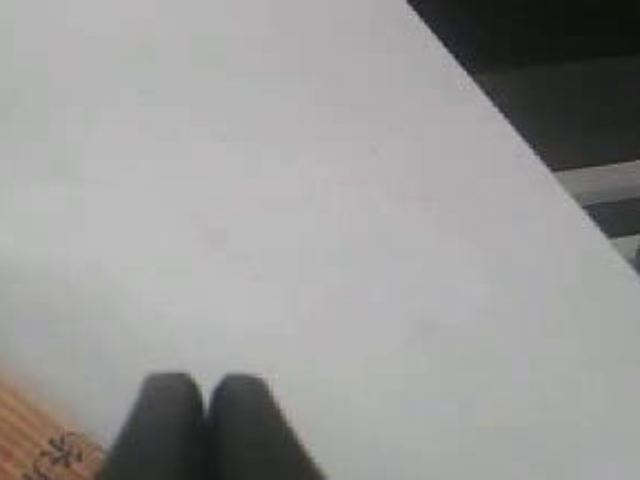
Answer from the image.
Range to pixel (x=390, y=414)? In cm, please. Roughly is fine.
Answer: Approx. 35 cm.
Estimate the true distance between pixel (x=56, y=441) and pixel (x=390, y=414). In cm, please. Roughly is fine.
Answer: Approx. 11 cm.
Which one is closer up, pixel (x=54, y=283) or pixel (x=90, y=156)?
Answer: Pixel (x=54, y=283).
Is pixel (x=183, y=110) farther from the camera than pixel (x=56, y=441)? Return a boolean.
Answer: True
